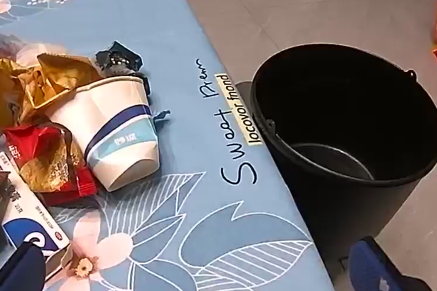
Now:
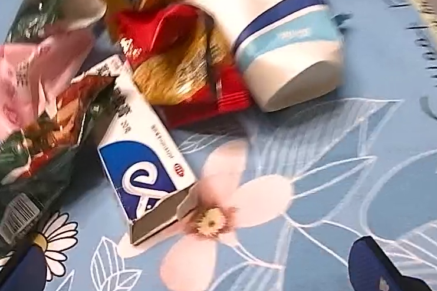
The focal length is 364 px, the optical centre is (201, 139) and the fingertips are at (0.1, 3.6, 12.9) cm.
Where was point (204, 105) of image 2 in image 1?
[70, 192]
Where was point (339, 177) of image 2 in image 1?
[162, 229]
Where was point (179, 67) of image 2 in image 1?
[50, 166]
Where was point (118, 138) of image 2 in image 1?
[15, 216]
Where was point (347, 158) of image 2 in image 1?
[167, 217]
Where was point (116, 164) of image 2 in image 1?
[16, 235]
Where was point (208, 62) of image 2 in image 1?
[69, 164]
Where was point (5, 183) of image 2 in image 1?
out of view
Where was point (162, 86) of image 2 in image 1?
[40, 180]
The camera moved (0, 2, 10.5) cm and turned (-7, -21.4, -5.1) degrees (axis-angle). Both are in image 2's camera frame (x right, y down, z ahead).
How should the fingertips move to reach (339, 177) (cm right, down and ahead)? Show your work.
Same point in image 1: (162, 229)
Lens distortion: too large to triangulate
Depth by eye ≈ 18.0 cm
Right of the camera ≈ 7.2 cm
Down from the camera ≈ 2.0 cm
Offset = (right, down, depth) − fingertips = (7.2, 2.0, 18.0) − (0.1, 3.6, 12.9) = (7.1, -1.6, 5.1) cm
Would the fingertips close on that exact spot? no
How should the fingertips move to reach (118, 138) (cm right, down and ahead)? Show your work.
Same point in image 1: (15, 216)
Lens distortion: too large to triangulate
Depth by eye ≈ 20.7 cm
Right of the camera = (x − centre x) × depth ÷ focal length = (118 − 201) × 20.7 ÷ 364 = -4.7 cm
Down from the camera = (y − centre y) × depth ÷ focal length = (138 − 139) × 20.7 ÷ 364 = -0.1 cm
Offset = (right, down, depth) − fingertips = (-4.7, -0.1, 20.7) − (0.1, 3.6, 12.9) = (-4.8, -3.7, 7.8) cm
Would the fingertips close on that exact spot? no
